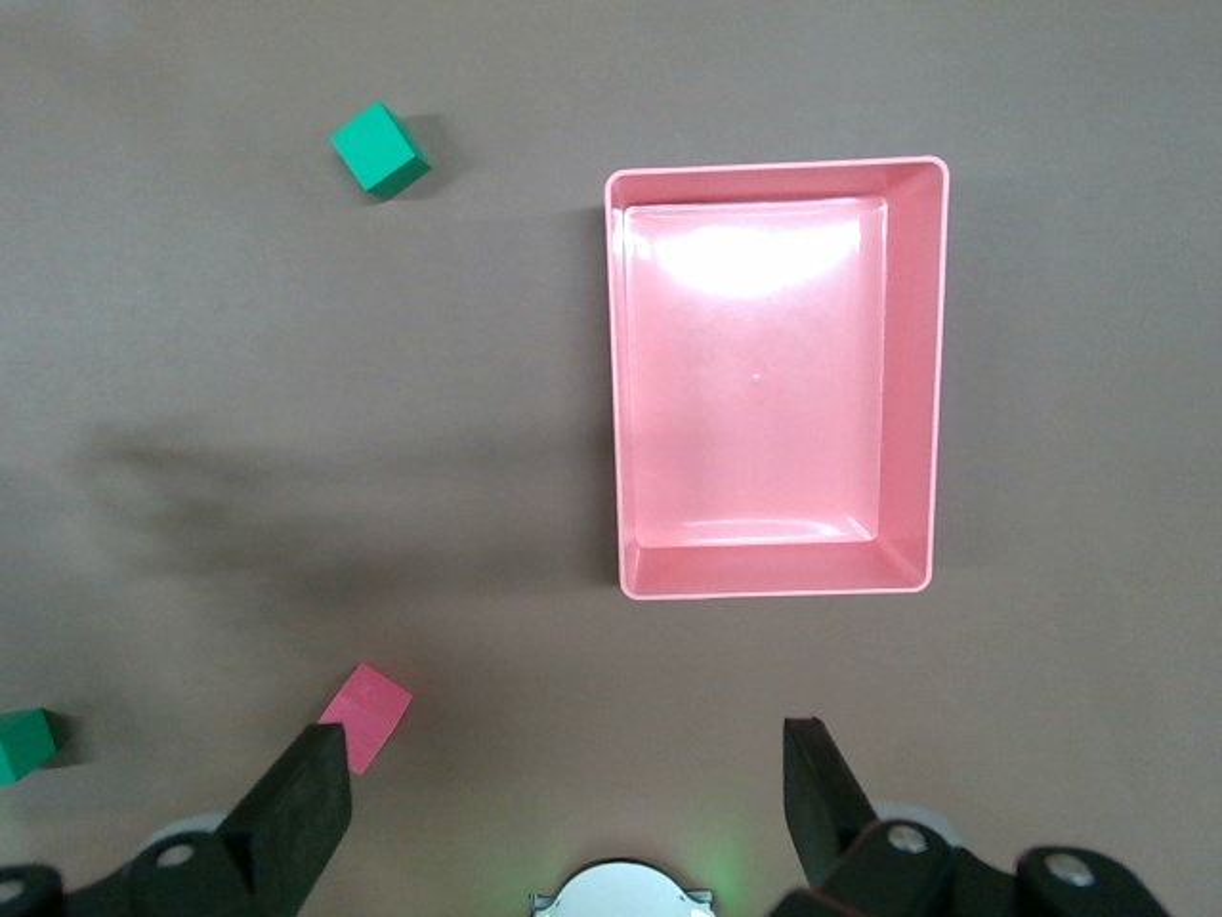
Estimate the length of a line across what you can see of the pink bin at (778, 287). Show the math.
True span ≈ 25.8 cm
Edge pixels: (614, 383), (939, 373)
Apparent span = √((939 − 614)² + (383 − 373)²) = 325 px
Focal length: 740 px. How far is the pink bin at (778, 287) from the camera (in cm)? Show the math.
Depth = focal length × true span / apparent span = 740 × 25.8 / 325 = 58.7 cm
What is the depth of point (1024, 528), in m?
0.66
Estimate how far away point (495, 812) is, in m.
0.74
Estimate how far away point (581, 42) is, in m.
0.59
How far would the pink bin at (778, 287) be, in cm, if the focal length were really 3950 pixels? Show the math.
Depth = focal length × true span / apparent span = 3950 × 25.8 / 325 = 313.6 cm
